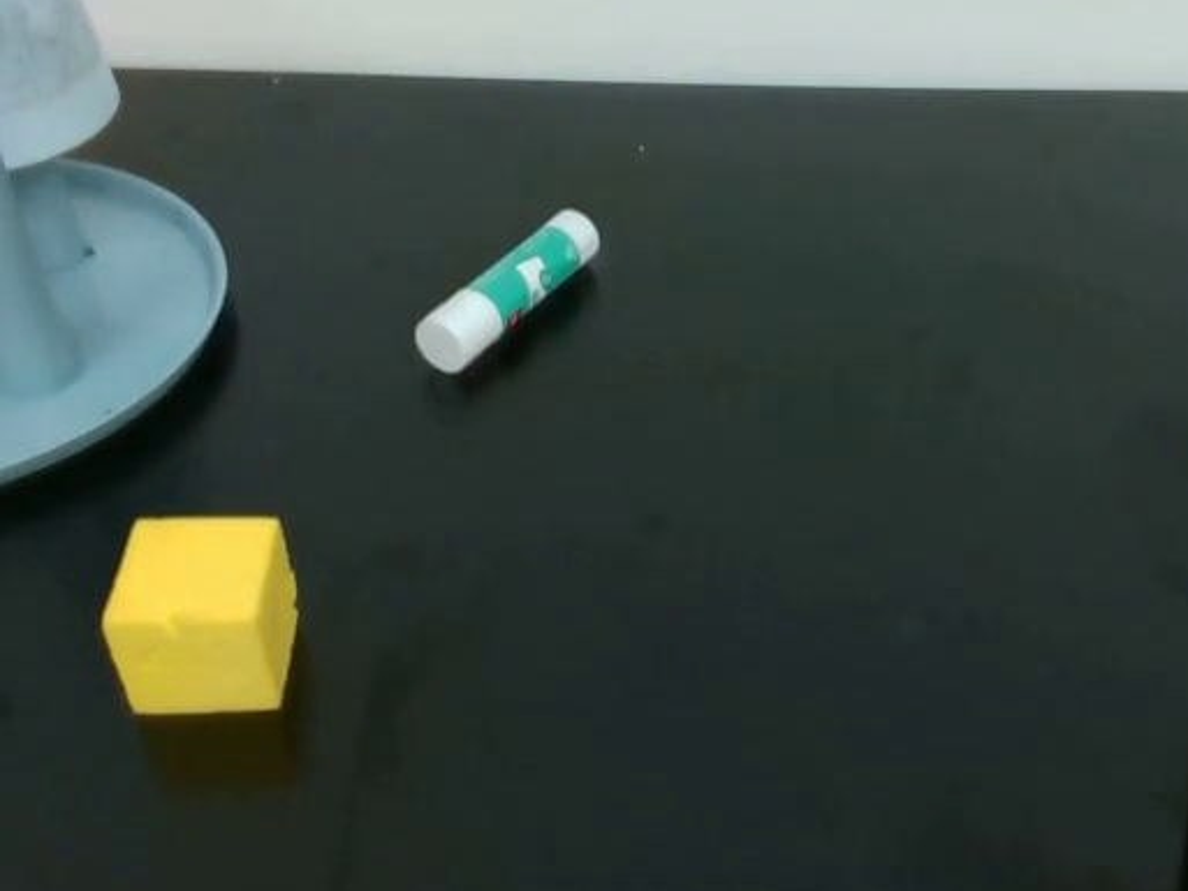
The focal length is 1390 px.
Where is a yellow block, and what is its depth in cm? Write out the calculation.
Pixel: (202, 616)
Edges: (199, 519), (199, 711)
Apparent size = 711 - 519 = 192 px
Physical size ~ 4.3 cm
Distance from the camera = focal length * physical size / apparent size = 1390 * 4.3 / 192 = 31.1 cm
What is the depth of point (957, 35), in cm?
56.3
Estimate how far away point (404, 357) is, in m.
0.414
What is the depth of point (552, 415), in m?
0.400
